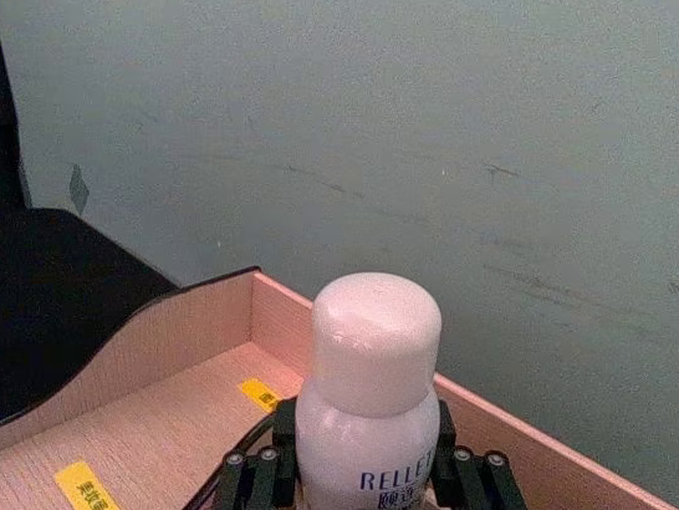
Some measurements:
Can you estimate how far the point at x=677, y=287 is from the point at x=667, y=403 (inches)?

roughly 2.6in

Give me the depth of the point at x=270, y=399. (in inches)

roughly 11.4in

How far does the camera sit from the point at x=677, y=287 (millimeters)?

roughly 242mm

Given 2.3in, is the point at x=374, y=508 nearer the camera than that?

no

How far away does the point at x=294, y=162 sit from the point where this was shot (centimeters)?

roughly 40.1cm

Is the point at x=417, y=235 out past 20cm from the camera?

yes

